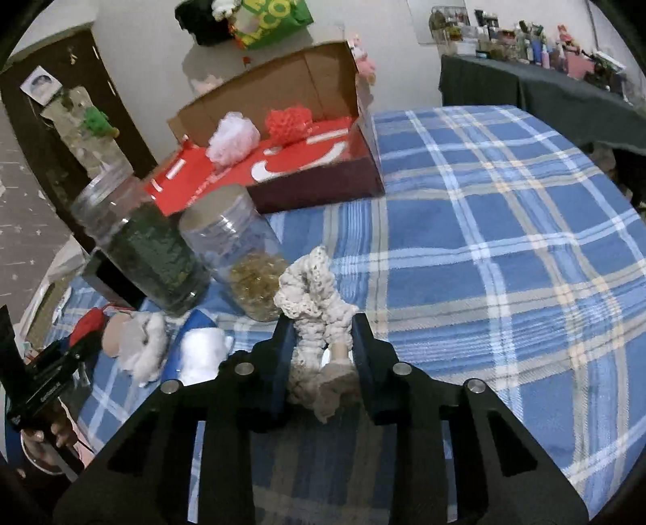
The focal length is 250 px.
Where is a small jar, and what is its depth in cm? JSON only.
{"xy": [236, 243], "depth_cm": 11.4}
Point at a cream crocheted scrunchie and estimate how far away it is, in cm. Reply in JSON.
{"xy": [308, 296], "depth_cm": 11.7}
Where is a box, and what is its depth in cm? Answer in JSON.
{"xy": [317, 77], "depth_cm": 32.9}
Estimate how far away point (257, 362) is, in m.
0.08
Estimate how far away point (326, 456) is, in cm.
8.8
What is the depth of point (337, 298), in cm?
11.7
